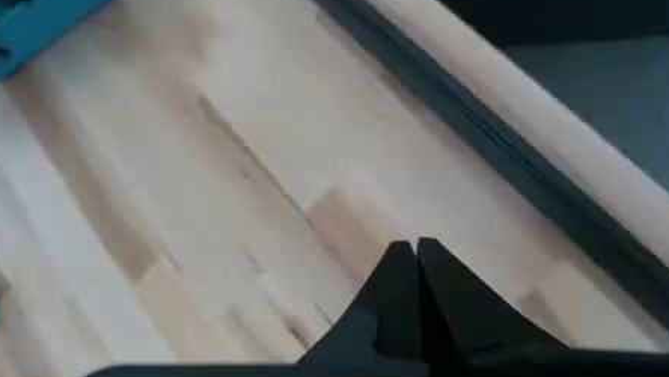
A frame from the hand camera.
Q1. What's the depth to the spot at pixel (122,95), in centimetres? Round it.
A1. That's 36cm.

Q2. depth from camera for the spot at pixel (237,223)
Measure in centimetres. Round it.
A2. It's about 31cm away.

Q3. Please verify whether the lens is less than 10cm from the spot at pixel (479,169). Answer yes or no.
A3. no

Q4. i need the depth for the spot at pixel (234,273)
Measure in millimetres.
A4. Maybe 308mm.

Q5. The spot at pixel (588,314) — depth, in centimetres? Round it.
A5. I'd estimate 23cm.

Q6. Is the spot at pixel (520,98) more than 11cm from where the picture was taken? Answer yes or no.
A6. yes

